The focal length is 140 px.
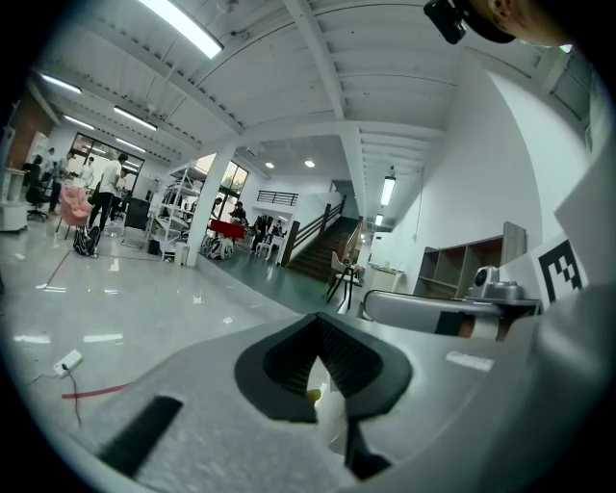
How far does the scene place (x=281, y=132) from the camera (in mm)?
1863

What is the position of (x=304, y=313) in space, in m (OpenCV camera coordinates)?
(-0.080, 0.802, 1.560)

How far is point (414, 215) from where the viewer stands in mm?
2180

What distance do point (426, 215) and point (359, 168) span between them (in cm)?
141.8

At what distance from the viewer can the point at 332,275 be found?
126.27 inches

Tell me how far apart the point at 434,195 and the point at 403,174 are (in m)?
1.25

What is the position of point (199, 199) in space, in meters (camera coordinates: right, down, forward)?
(-2.063, -0.800, 2.241)

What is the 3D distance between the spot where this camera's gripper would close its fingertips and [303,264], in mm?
3830

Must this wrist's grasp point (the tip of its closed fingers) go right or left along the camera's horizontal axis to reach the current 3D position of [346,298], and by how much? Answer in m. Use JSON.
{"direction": "right", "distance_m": 0.611}

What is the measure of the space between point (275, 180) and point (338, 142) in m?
3.44

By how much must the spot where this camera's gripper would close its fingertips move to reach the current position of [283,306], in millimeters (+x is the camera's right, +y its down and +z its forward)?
(-331, 677, 1464)

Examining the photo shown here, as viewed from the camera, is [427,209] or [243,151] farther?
[243,151]

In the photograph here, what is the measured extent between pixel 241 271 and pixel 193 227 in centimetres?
124.3

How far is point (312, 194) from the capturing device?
423.4cm

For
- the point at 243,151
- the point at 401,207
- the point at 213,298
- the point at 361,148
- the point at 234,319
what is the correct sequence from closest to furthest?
the point at 234,319, the point at 213,298, the point at 361,148, the point at 401,207, the point at 243,151

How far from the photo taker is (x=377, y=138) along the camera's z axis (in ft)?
5.76

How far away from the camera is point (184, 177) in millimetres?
1981

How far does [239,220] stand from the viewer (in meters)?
3.86

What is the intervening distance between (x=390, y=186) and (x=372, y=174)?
61.0cm

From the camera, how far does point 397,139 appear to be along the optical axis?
1.63 m

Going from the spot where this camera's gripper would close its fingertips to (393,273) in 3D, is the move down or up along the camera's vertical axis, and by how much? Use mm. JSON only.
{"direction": "down", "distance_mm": 345}

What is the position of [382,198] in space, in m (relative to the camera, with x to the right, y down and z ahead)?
(1.530, -0.957, 2.890)

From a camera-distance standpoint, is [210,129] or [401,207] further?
[401,207]

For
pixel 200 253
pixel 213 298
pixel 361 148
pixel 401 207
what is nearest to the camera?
pixel 213 298

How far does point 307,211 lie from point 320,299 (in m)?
2.72

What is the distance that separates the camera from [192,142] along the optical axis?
2554 millimetres

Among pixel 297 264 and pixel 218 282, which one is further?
pixel 297 264
